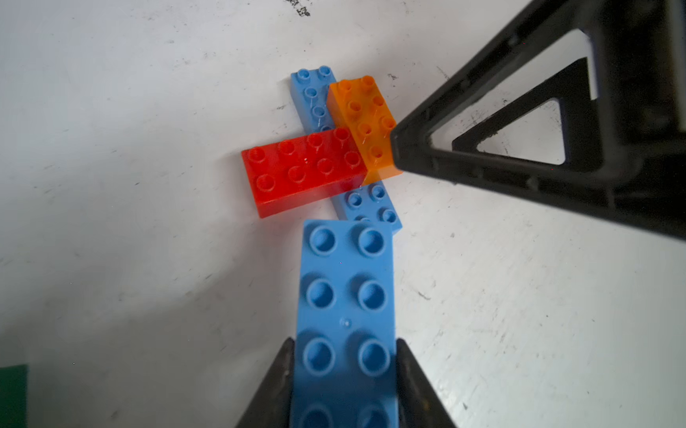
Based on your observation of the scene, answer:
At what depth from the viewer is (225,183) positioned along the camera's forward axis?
0.569 feet

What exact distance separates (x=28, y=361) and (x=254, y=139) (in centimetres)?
15.5

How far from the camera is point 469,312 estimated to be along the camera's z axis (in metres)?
0.174

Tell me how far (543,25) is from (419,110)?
0.126ft

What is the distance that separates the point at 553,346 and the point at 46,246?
0.307 meters

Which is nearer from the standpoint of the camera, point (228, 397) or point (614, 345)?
point (228, 397)

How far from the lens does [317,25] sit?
0.780ft

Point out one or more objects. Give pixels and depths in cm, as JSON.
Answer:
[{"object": "orange brick", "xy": [362, 113], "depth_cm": 16.5}, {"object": "blue brick", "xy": [345, 281], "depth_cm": 8.8}, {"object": "red brick", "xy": [302, 170], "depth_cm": 14.5}]

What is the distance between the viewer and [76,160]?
0.161m

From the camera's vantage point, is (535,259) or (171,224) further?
(535,259)

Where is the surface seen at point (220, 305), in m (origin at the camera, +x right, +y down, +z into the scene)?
(-0.069, 0.047, 0.150)

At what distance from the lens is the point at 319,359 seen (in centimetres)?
8.2

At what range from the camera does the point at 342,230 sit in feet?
0.304

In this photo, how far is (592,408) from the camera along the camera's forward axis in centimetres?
16.9

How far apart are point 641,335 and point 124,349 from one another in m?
0.327

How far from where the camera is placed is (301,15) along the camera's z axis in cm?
23.9

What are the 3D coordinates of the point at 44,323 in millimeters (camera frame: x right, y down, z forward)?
(-148, 51, 134)

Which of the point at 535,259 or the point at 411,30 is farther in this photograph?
the point at 411,30
